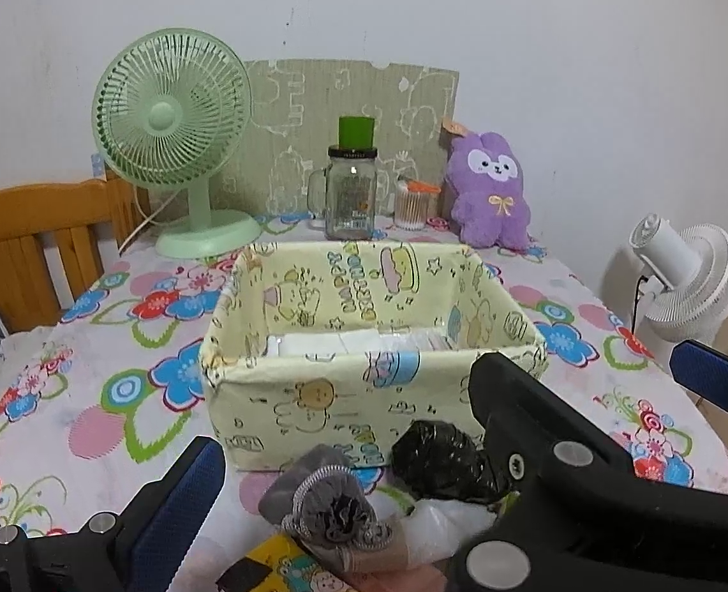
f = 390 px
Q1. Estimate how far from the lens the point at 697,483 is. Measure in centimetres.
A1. about 20.8 cm

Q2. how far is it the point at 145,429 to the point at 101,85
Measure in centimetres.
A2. about 41.7 cm

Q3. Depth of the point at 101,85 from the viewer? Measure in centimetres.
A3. about 36.0 cm

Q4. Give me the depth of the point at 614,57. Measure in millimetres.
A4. about 577 mm

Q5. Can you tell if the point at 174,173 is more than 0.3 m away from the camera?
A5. yes

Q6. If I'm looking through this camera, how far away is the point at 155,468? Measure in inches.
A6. about 9.0 in

